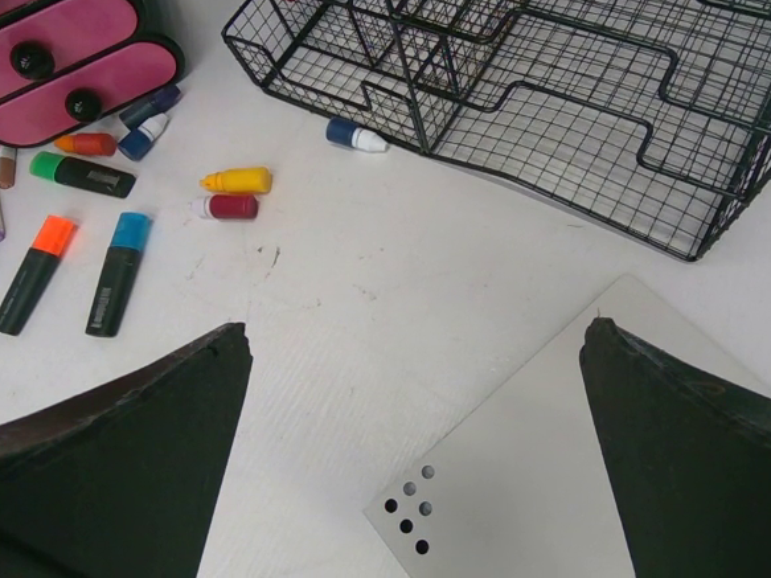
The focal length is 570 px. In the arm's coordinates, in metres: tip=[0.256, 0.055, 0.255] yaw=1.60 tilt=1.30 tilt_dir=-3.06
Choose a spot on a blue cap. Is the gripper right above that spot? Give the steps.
Blue cap: at (132, 228)
Going straight down, the gripper lands at: (490, 443)
Gap right in the image ≈ -0.291 m
Gap up in the image ≈ 0.179 m
Image right, in the arm's axes = (cos(yaw), sin(yaw)) = (cos(1.60), sin(1.60)) = (-0.029, 1.000)
Image up, in the arm's axes = (-sin(yaw), cos(yaw)) = (-1.000, -0.029)
Move = gap right · image right + gap up · image up = -0.291 · (-0.029, 1.000) + 0.179 · (-1.000, -0.029) = (-0.171, -0.296) m
New position = tip + move = (0.256, 0.055) + (-0.171, -0.296) = (0.085, -0.241) m
Length of the move = √((-0.171)² + (-0.296)²) = 0.342 m
Lined up (within 0.02 m)? 0.342 ≥ 0.02, so no
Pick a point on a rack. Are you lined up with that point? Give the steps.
Rack: at (619, 74)
Going straight down, the gripper lands at: (490, 443)
Gap right in the image ≈ 0.118 m
Gap up in the image ≈ 0.288 m
Image right, in the arm's axes = (cos(yaw), sin(yaw)) = (cos(1.60), sin(1.60)) = (-0.029, 1.000)
Image up, in the arm's axes = (-sin(yaw), cos(yaw)) = (-1.000, -0.029)
Move = gap right · image right + gap up · image up = 0.118 · (-0.029, 1.000) + 0.288 · (-1.000, -0.029) = (-0.291, 0.110) m
New position = tip + move = (0.256, 0.055) + (-0.291, 0.110) = (-0.035, 0.165) m
Length of the move = √((-0.291)² + 0.110²) = 0.311 m
Lined up (within 0.02 m)? 0.311 ≥ 0.02, so no
